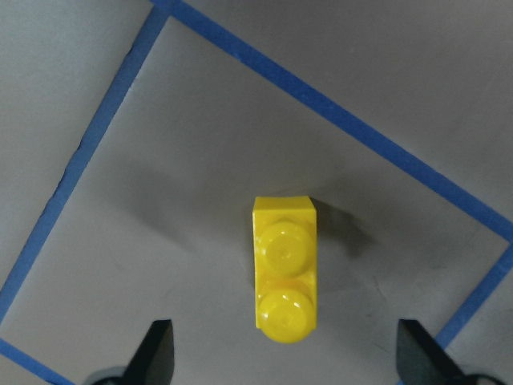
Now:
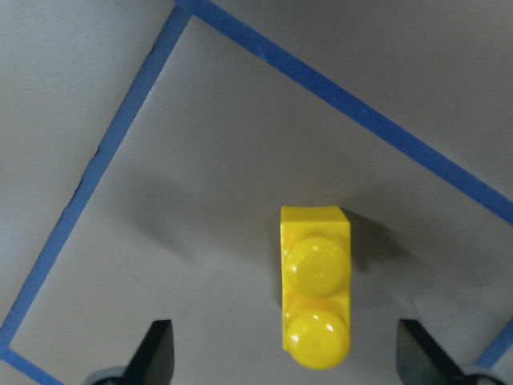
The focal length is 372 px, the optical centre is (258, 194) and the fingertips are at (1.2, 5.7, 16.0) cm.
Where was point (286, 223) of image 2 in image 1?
[258, 211]
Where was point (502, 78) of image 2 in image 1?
[456, 78]
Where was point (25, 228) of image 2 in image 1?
[10, 220]
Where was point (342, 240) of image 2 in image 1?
[309, 225]
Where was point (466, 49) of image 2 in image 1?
[424, 51]
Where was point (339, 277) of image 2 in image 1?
[304, 258]
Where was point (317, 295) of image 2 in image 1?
[285, 275]
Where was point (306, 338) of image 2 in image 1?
[275, 313]
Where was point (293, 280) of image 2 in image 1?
[263, 262]
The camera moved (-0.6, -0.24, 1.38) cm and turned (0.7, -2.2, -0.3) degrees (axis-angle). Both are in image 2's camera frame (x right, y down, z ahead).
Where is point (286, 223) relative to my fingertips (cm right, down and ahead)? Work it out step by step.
Match in image 1: (258, 211)
Lens distortion: small
Without the rotation = (258, 211) rotated by (-0.7, 2.2, 0.3) degrees = (272, 216)
Parallax in x = 272 − 286 = -14 px
Pixels from centre = 272 − 258 = 14 px
Depth = (focal length × move right − pixels from centre × move ahead) / parallax = (372 × (-0.6) − 14 × 1.38) / (-14) = (-223.2 − 19.32) / (-14) = -242.52 / (-14) = 17.3 cm
Right of the camera = (x − centre x) × depth / focal length = (286 − 258) × 17.3 / 372 = 1.3 cm
Down from the camera = (y − centre y) × depth / focal length = (223 − 194) × 17.3 / 372 = 1.3 cm
Offset = (right, down, depth) − fingertips = (1.3, 1.3, 17.3) − (1.2, 5.7, 16.0) = (0.1, -4.4, 1.3) cm
Would the fingertips close on that exact spot? no
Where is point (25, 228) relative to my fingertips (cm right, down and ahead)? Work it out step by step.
Match in image 1: (10, 220)
Lens distortion: small
Without the rotation = (10, 220) rotated by (-0.7, 2.2, 0.3) degrees = (30, 223)
Parallax in x = 30 − 25 = 5 px, too small to triangulate
Estimated depth ≈ 21.4 cm
Right of the camera = (x − centre x) × depth / focal length = (25 − 258) × 21.4 / 372 = -13.4 cm
Down from the camera = (y − centre y) × depth / focal length = (228 − 194) × 21.4 / 372 = 2.0 cm
Offset = (right, down, depth) − fingertips = (-13.4, 2.0, 21.4) − (1.2, 5.7, 16.0) = (-14.6, -3.7, 5.4) cm
Would the fingertips close on that exact spot? no
